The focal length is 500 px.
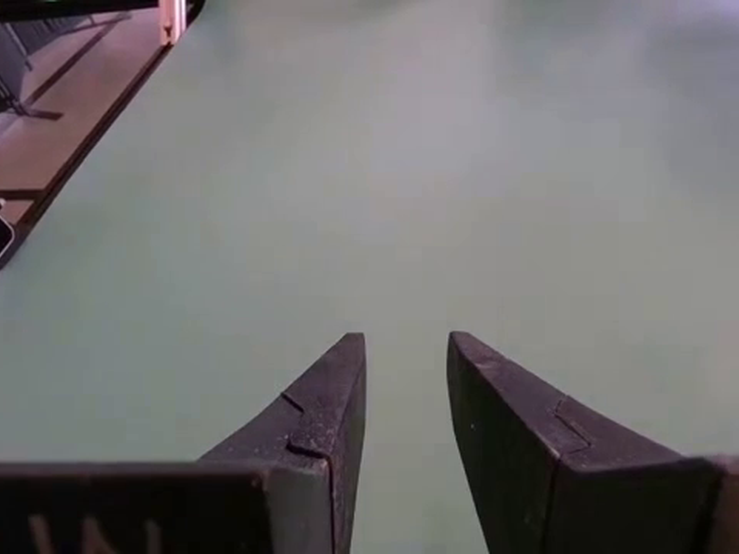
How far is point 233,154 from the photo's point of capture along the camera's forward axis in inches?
14.13

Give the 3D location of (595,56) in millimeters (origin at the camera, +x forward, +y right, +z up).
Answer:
(389, 176, 172)

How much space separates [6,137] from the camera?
2.404 meters

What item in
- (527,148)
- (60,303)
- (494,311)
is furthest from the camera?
(527,148)

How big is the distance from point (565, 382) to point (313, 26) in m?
0.428

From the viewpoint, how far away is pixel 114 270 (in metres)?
0.293

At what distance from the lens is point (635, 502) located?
4.7cm

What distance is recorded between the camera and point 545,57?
0.395m

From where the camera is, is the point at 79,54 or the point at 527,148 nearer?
the point at 527,148

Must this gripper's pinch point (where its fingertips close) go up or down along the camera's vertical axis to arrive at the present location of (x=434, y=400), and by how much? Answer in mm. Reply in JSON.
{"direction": "down", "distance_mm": 34}

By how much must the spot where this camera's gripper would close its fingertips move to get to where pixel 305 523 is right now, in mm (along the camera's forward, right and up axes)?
(-66, -17, -3)

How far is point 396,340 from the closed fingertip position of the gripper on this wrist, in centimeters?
12.7

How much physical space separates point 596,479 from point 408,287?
8.01 inches

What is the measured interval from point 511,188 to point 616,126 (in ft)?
0.305

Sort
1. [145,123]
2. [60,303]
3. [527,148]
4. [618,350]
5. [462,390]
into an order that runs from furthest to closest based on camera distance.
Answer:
[145,123] → [527,148] → [60,303] → [618,350] → [462,390]

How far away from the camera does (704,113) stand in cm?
32.2

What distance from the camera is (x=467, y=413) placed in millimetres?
92

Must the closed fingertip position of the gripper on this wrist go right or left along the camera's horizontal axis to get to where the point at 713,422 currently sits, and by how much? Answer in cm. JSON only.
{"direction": "right", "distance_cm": 12.2}

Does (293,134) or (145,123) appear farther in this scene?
(145,123)

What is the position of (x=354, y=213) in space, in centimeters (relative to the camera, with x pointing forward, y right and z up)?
(30.0, -0.9, 3.8)

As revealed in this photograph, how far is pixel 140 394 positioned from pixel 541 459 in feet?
0.702

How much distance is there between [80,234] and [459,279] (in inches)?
9.45

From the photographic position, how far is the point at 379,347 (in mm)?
234

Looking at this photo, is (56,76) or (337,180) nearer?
(337,180)

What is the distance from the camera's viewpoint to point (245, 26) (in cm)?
51.5

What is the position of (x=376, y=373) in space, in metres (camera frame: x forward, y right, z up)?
(0.225, 0.003, -0.043)

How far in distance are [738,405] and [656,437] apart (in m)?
0.037
